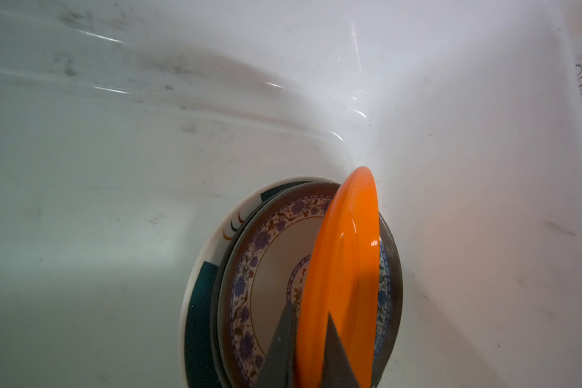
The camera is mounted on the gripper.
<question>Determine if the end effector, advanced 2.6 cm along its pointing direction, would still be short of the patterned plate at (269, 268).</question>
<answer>Yep.</answer>
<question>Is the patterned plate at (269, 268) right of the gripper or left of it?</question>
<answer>Left.</answer>
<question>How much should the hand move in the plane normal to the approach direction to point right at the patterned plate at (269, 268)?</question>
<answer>2.6 cm to the left / 2.3 cm down.</answer>
